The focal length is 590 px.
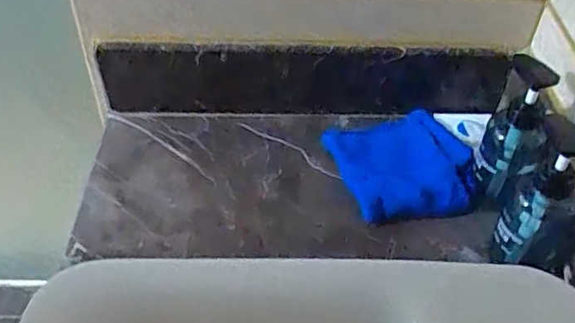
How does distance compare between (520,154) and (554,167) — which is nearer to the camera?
(554,167)

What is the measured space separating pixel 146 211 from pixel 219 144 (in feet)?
0.443

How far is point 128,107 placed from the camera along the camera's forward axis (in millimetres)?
788

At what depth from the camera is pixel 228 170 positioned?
722mm

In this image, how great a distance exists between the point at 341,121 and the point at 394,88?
0.278 feet

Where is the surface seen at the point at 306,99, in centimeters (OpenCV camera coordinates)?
(2.5, -8.2, 78.5)

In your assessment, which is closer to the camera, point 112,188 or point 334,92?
point 112,188

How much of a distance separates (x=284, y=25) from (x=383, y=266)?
34.4cm

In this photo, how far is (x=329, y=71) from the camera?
762mm

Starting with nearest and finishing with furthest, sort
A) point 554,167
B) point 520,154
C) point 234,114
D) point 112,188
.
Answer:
point 554,167 → point 520,154 → point 112,188 → point 234,114

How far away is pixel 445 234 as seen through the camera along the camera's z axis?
0.640 meters

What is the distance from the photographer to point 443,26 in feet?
2.355

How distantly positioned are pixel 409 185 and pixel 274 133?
20.0 centimetres

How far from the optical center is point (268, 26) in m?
0.713

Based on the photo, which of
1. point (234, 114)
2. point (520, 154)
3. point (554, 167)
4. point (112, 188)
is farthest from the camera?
point (234, 114)

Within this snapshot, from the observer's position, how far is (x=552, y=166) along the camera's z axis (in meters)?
0.536

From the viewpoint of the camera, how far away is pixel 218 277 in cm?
49.3

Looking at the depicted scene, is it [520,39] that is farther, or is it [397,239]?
[520,39]

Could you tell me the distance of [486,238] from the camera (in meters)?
0.620

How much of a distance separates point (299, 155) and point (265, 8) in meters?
0.182

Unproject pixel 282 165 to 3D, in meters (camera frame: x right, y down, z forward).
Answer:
(-0.005, 0.005, 0.731)

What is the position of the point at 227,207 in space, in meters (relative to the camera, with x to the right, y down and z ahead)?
(-0.068, 0.053, 0.679)

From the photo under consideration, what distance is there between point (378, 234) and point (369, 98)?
21.4 centimetres
